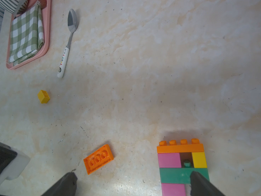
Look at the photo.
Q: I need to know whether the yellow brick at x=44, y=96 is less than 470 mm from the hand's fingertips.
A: Yes.
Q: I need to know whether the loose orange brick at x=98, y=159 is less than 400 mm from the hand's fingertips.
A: Yes.
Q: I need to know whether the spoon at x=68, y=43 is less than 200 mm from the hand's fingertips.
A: No.
